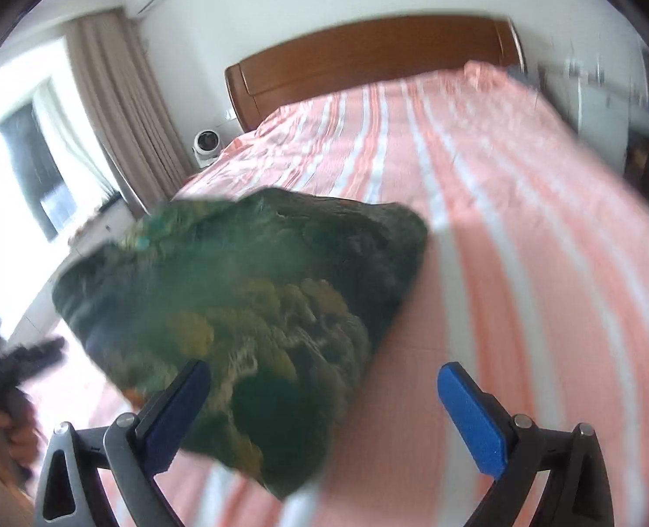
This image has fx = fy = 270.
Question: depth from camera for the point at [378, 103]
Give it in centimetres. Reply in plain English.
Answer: The image puts the point at [378, 103] at a depth of 108.8 centimetres.

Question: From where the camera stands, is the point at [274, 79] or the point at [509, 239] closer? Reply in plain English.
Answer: The point at [274, 79] and the point at [509, 239] differ in depth, and the closer of them is the point at [509, 239].

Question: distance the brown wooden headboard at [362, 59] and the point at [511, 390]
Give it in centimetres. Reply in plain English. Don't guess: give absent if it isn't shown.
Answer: The brown wooden headboard at [362, 59] and the point at [511, 390] sit about 167.2 centimetres from each other.

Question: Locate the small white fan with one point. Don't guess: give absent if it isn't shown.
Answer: [207, 146]

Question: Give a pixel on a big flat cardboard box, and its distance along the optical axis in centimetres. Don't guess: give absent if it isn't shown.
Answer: absent

